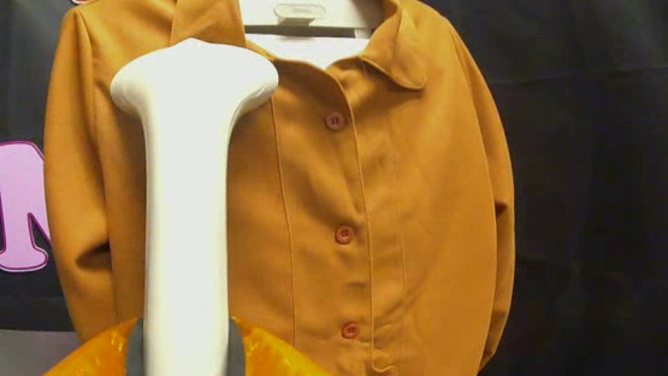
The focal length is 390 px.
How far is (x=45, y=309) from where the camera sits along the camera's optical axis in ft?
2.05

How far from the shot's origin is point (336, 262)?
314mm

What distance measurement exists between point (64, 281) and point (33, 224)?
1.835 feet

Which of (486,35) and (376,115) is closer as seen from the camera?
(376,115)

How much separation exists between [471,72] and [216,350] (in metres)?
0.39

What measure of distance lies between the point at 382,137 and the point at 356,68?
0.07 metres

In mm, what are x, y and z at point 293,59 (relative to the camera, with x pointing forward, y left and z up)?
(281, 26, 109)

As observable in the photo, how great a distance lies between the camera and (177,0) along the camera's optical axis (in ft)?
0.86

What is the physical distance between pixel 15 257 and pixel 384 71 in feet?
2.55

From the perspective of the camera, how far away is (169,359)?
10.3 centimetres

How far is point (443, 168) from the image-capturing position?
356 millimetres

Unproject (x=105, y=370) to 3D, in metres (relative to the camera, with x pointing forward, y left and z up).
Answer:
(0.086, 0.057, -0.062)

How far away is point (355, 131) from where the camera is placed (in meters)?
0.31

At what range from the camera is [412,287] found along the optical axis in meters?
0.35

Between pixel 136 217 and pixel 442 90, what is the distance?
0.30 meters

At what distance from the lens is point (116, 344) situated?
0.335 ft

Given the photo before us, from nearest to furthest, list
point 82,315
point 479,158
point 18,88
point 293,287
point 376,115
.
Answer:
point 82,315, point 293,287, point 376,115, point 479,158, point 18,88

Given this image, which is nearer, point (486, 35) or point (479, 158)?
point (479, 158)

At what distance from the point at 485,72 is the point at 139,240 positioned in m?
0.82

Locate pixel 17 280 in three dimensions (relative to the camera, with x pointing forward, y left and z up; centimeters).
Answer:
(59.3, 61.5, -24.3)

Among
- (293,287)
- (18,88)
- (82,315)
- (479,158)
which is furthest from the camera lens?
(18,88)

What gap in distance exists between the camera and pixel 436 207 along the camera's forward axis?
1.158 ft

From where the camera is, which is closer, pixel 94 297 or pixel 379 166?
pixel 94 297
